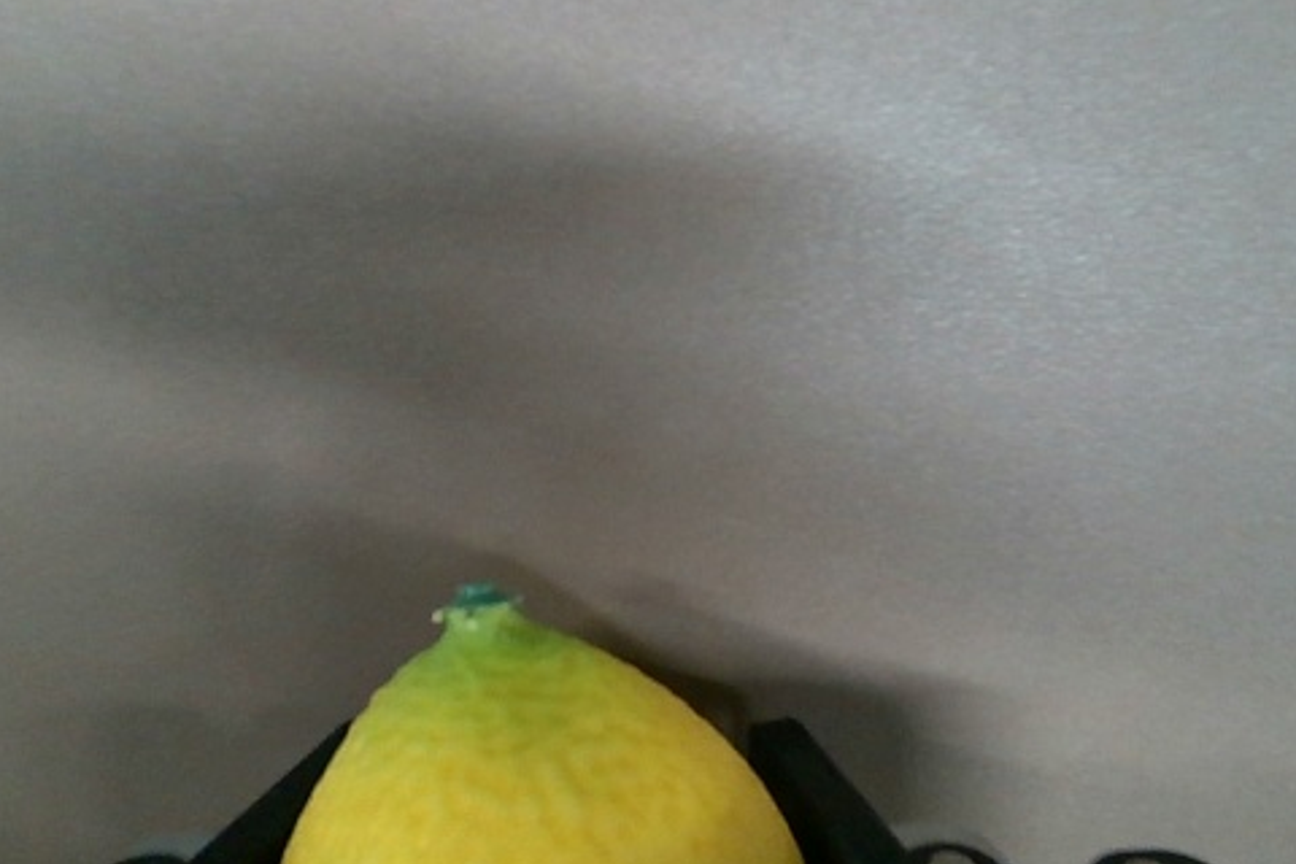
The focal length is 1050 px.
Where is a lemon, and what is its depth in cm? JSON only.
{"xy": [525, 835], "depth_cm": 10.4}
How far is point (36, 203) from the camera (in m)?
0.139
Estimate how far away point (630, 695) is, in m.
0.122
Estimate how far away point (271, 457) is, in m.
0.142
